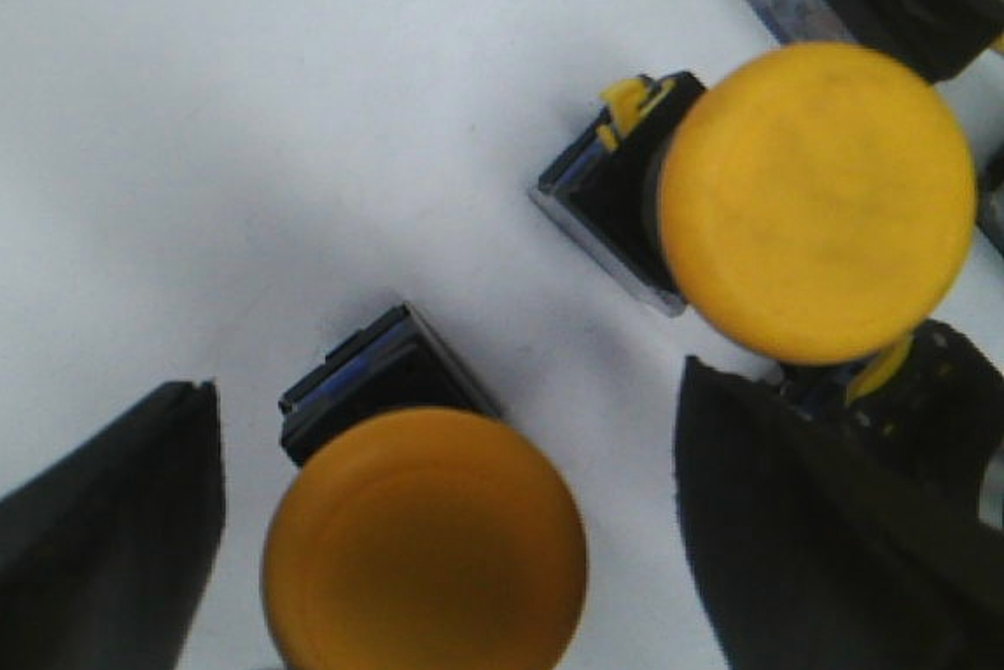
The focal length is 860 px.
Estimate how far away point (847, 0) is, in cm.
14.9
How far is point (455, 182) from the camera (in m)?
0.17
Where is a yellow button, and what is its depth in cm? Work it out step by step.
Pixel: (427, 564)
Endpoints: (264, 551), (585, 551)
Apparent span = 585 − 264 = 321 px
Physical span ≈ 3.7 cm
Distance from the camera = focal length × physical span / apparent span = 860 × 3.7 / 321 = 9.9 cm
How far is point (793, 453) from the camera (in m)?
0.09
